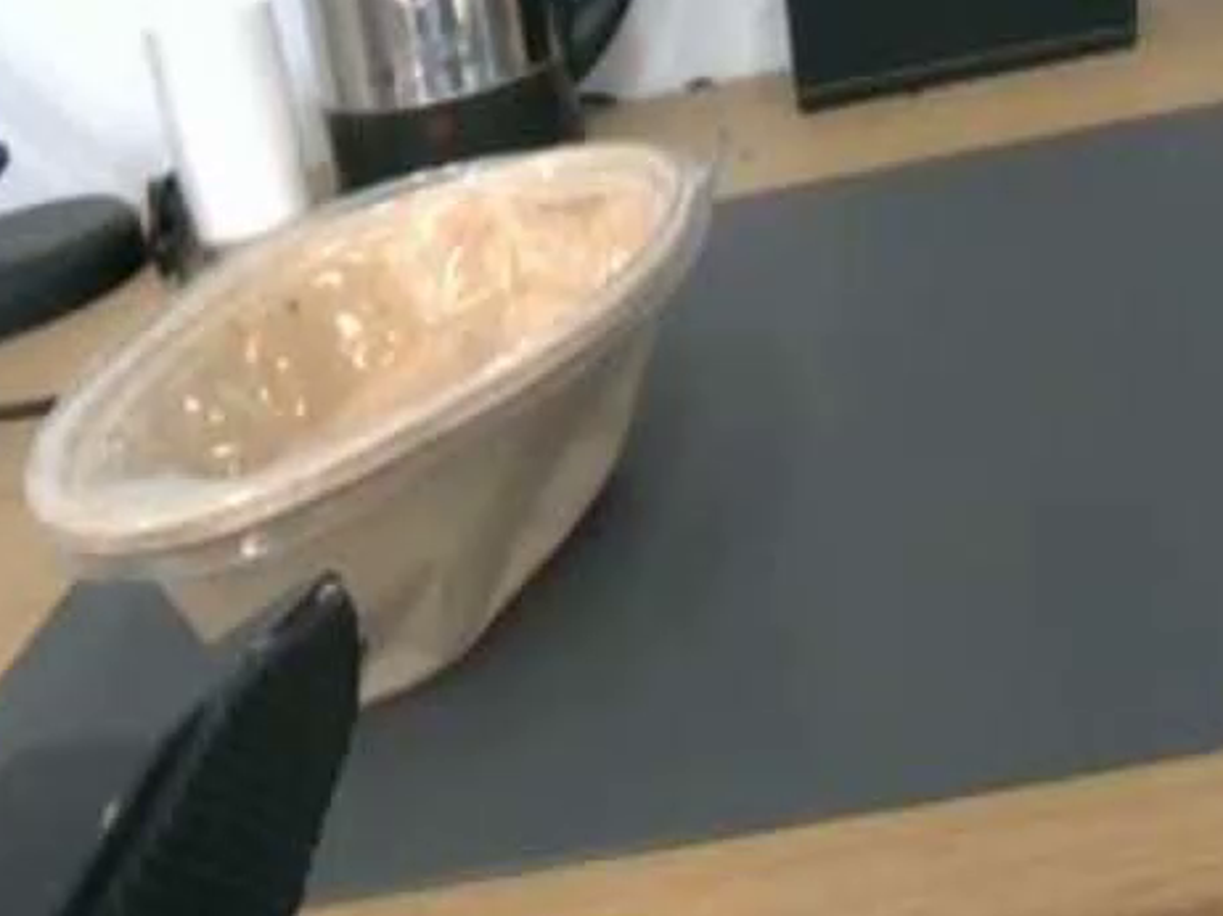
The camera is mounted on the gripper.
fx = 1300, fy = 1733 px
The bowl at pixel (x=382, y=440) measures 12.8 cm across.
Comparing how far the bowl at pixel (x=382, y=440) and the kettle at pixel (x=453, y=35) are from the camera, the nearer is the bowl.
